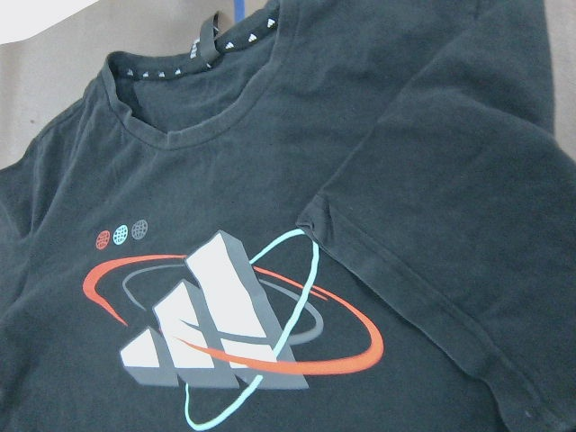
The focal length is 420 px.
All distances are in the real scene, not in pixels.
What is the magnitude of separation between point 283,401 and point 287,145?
17.6cm

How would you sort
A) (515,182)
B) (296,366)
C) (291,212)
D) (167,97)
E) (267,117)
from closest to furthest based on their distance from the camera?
1. (515,182)
2. (296,366)
3. (291,212)
4. (267,117)
5. (167,97)

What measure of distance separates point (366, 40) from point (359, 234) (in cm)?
13.6

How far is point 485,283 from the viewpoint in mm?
222

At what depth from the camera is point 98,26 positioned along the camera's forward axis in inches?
17.06

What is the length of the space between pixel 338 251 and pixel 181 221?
0.138 m

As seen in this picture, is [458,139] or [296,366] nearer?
[458,139]

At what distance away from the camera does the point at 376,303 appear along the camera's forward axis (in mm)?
257

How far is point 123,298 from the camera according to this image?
350mm

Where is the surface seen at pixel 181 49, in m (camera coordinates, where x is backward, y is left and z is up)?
(-0.373, 0.097, 0.148)

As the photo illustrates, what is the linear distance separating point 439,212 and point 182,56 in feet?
0.857

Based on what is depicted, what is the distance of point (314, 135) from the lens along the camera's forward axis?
295 millimetres

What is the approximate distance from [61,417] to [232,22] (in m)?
0.370

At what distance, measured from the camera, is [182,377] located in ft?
1.020

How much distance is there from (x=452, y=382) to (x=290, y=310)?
10.7 cm

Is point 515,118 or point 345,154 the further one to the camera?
point 345,154

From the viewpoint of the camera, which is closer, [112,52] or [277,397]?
[277,397]

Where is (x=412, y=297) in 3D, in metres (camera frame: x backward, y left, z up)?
(-0.240, -0.071, -0.048)

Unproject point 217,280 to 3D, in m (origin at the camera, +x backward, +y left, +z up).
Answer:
(-0.311, 0.054, -0.049)

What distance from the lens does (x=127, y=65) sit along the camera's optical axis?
15.52 inches

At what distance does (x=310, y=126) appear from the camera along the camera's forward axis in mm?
298

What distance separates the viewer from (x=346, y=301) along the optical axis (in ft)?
0.871

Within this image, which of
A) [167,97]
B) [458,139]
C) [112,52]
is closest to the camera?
[458,139]
